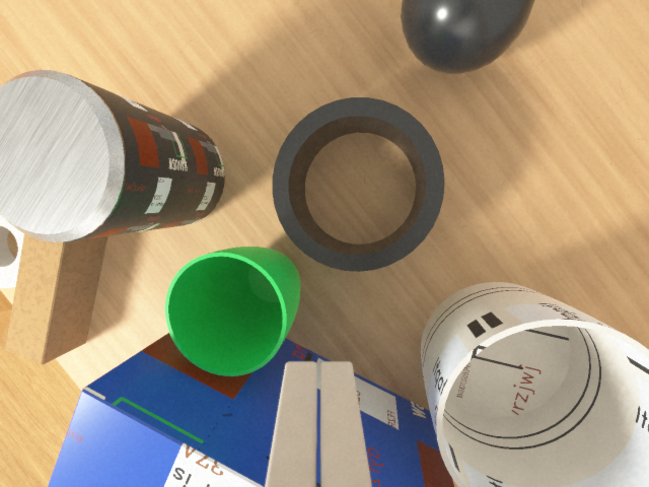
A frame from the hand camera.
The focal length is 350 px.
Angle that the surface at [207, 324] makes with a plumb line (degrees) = 5
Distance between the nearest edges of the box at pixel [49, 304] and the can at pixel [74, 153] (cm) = 2.9
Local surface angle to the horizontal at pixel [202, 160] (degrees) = 90
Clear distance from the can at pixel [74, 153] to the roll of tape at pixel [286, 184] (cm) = 4.8
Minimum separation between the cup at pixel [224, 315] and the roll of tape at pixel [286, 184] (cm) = 1.2
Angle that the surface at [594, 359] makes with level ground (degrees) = 87
